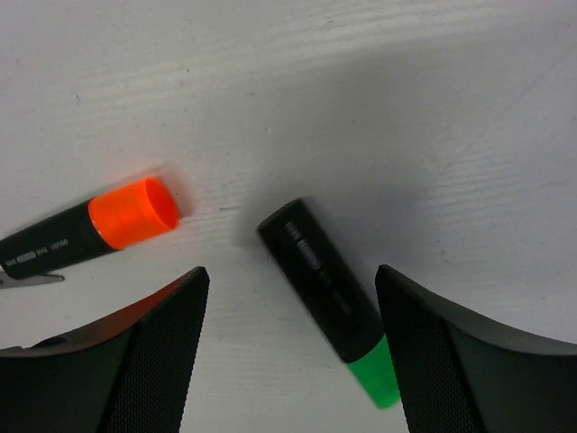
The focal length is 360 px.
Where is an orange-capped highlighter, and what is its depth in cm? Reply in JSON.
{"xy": [139, 211], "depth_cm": 15.2}
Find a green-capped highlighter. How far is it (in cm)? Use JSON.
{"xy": [329, 290], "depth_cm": 14.8}
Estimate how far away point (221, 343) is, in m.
0.19
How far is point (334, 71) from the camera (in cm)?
13.3
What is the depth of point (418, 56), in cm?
12.7
